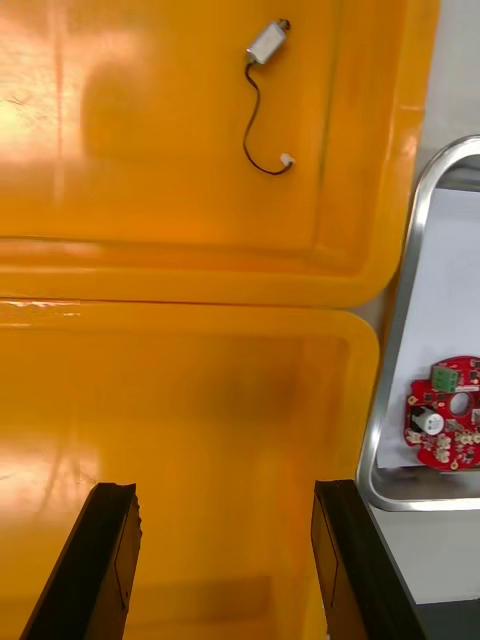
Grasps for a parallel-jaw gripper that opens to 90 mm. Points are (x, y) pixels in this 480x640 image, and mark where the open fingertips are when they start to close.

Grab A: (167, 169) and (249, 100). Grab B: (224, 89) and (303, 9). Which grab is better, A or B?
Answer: B

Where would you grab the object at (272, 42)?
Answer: [[242, 24], [284, 74]]

